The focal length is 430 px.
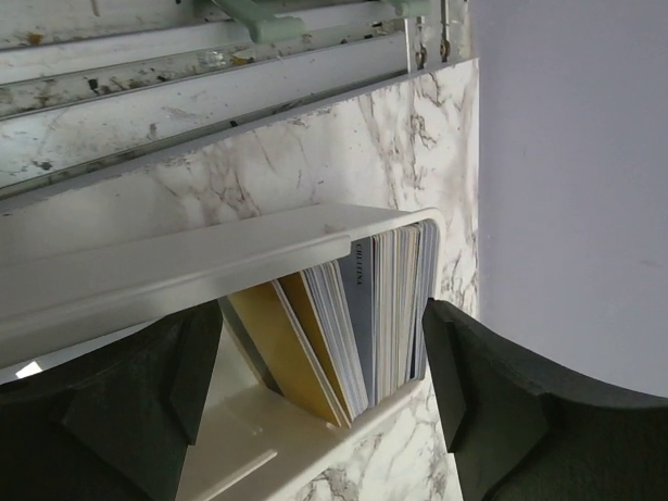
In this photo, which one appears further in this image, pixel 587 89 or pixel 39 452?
pixel 587 89

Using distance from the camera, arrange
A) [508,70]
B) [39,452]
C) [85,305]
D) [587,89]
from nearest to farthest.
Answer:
[39,452] → [85,305] → [587,89] → [508,70]

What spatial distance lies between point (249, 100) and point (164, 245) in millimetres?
87

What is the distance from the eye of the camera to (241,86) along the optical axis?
0.639 feet

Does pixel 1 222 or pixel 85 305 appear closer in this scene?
pixel 85 305

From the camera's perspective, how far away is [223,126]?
19.3 centimetres

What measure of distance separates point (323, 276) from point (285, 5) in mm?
140

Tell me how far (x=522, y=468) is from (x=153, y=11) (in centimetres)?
20.5

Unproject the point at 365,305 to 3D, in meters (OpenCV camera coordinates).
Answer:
(0.013, 0.023, 0.177)

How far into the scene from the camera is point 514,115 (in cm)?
31.6

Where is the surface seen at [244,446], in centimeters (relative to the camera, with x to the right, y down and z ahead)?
(-3.6, 7.9, 17.2)

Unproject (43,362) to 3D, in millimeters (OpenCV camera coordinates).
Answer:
(-95, 37, 139)

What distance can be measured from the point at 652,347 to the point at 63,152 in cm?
39.3

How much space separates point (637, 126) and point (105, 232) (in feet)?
1.00

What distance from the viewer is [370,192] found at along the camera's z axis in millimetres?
249

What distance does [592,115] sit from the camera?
0.28m

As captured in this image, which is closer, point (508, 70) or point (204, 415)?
point (204, 415)

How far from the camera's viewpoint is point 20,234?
13.2 cm

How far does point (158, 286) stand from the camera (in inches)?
4.11

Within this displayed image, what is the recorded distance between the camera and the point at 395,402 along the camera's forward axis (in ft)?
0.67

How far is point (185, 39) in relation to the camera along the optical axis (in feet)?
0.57

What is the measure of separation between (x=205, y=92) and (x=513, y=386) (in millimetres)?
167

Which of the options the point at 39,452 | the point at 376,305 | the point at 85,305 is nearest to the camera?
the point at 39,452
